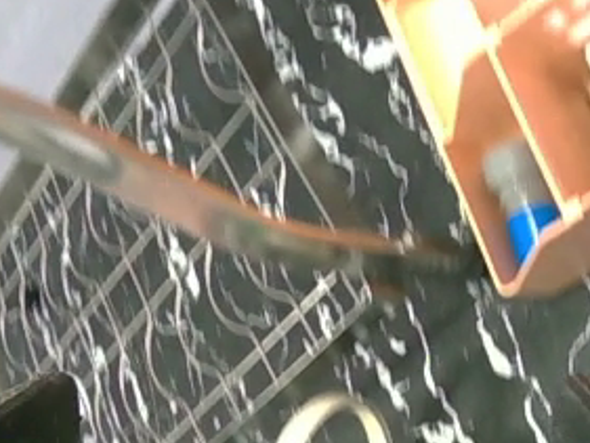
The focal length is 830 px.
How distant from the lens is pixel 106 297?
26.26 inches

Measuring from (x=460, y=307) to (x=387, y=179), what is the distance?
0.09 meters

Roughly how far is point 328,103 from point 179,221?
218 mm

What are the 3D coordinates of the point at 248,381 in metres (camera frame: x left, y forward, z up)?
(0.030, 0.544, -0.106)

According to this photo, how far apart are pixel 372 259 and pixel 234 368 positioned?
0.22 metres

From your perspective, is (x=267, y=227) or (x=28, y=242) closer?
(x=267, y=227)

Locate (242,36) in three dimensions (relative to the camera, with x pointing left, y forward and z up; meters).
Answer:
(0.034, 0.576, 0.124)

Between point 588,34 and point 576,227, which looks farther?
point 588,34

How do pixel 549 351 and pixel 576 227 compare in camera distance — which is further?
pixel 549 351

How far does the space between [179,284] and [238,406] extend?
0.10 metres

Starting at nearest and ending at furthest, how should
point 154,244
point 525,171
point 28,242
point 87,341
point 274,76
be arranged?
point 525,171 → point 274,76 → point 154,244 → point 87,341 → point 28,242

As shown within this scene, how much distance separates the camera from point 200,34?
60.9cm

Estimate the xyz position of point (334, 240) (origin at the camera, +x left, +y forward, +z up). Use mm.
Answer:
(-17, 345, -8)

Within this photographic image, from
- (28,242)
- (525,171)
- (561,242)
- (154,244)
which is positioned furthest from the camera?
(28,242)

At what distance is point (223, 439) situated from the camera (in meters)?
0.55

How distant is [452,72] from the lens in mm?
423

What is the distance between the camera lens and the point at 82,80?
23.62 inches

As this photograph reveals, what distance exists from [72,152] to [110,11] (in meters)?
0.29

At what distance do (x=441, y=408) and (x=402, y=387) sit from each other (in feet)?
0.09

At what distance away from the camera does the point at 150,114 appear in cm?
64.3

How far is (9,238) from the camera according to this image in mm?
697

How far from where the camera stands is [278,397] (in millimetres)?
524

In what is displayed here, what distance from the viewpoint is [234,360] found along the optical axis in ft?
1.82
